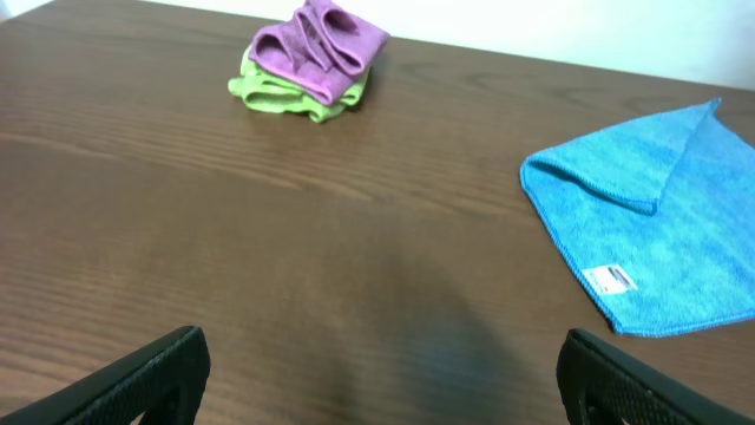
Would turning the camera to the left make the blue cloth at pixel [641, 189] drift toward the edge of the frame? Yes
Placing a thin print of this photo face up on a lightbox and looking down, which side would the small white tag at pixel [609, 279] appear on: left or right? Right
